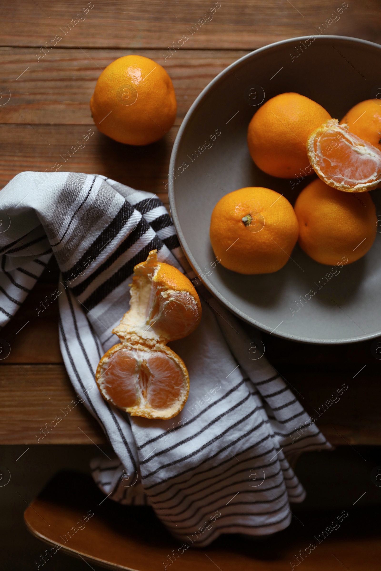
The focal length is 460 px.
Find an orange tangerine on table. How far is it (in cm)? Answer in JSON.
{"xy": [147, 341], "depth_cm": 32.4}
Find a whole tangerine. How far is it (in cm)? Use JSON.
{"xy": [134, 101], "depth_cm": 31.2}
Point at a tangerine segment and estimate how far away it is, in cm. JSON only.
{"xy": [143, 380], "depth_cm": 33.1}
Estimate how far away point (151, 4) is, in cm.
35.8
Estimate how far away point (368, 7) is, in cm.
36.0
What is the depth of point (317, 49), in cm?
32.2
